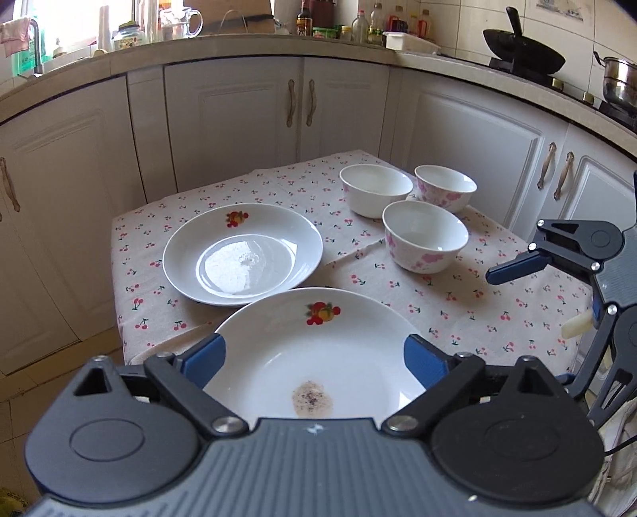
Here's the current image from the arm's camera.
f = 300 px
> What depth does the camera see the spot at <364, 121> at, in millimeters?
Close to 934 millimeters.
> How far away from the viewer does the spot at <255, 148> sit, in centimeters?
76.4 centimeters from the camera.
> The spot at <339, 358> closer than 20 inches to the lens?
yes
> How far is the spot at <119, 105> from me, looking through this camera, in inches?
Maybe 18.5 inches.
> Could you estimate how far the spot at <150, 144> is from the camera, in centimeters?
57.4 centimeters from the camera.
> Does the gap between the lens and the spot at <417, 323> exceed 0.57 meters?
no
